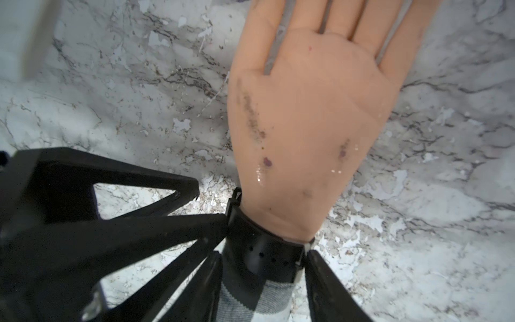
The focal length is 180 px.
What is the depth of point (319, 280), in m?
0.078
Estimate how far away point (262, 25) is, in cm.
9.1
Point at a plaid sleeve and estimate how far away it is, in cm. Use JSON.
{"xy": [254, 299], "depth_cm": 9.9}
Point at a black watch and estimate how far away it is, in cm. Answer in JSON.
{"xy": [270, 256], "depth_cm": 9.5}
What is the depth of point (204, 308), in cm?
8.0
